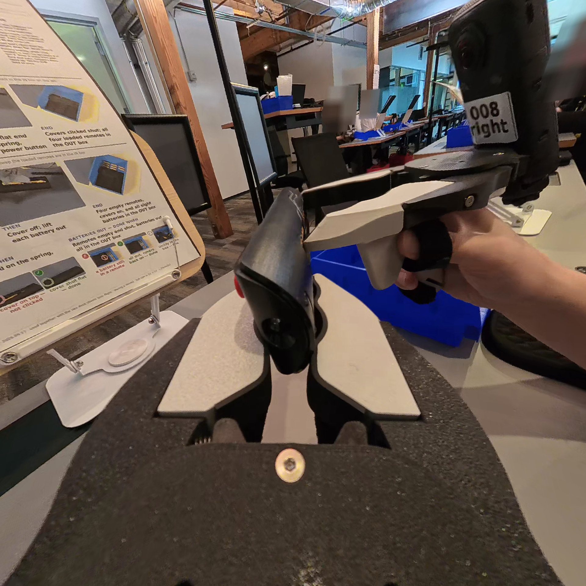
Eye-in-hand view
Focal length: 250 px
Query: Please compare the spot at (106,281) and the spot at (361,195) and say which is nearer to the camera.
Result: The spot at (361,195)
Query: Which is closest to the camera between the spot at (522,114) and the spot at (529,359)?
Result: The spot at (522,114)
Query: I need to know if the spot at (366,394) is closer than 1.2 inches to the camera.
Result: No
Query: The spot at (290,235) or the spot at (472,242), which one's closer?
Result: The spot at (290,235)
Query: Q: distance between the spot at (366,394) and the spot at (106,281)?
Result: 15 inches
